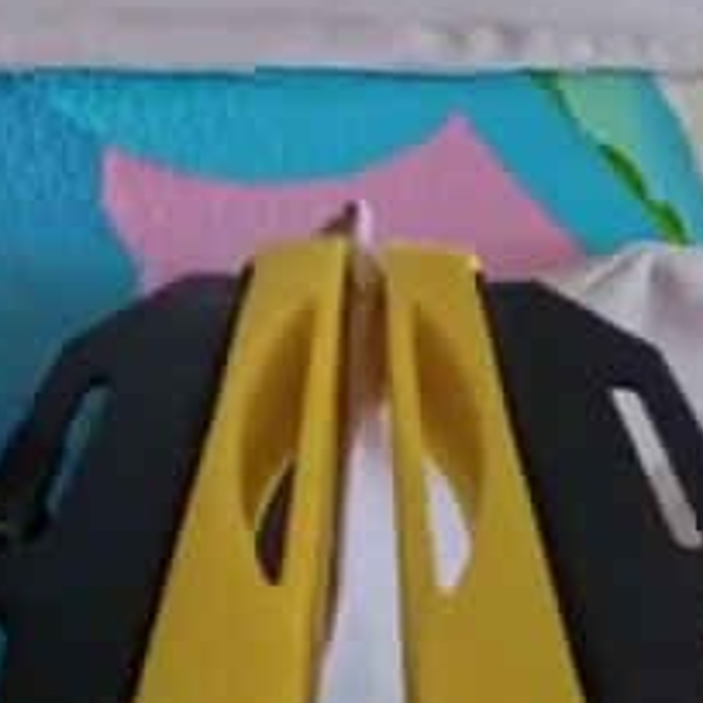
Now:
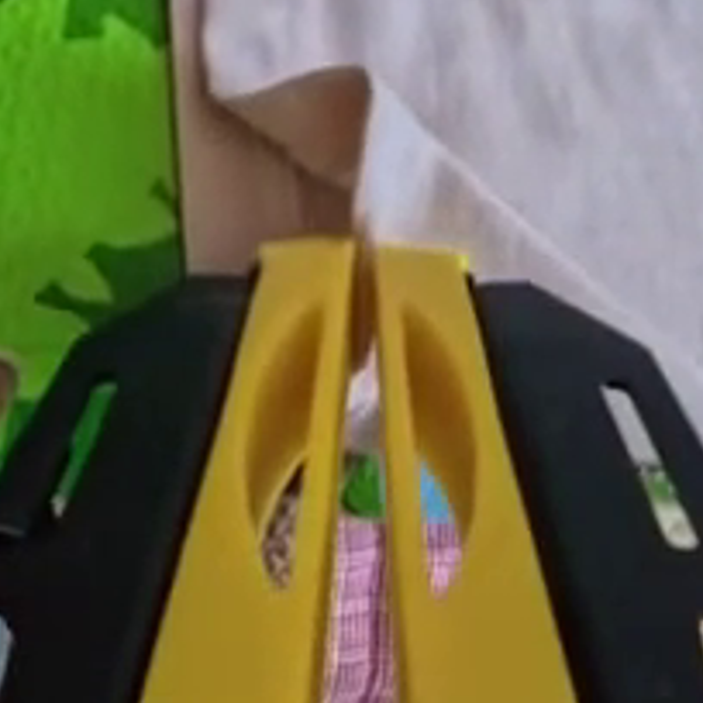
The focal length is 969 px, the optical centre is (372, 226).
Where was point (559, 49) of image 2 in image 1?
out of view
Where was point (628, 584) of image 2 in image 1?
on the gripper
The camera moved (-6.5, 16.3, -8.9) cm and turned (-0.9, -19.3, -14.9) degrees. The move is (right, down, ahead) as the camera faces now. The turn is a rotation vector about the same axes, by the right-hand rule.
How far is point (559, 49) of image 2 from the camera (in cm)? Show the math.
Same point in image 1: out of view, so can't triangulate
Estimated depth ≈ 25.6 cm
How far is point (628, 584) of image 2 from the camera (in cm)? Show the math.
Same point in image 1: it moves with the camera, so can't triangulate
Estimated depth ≈ 7.6 cm
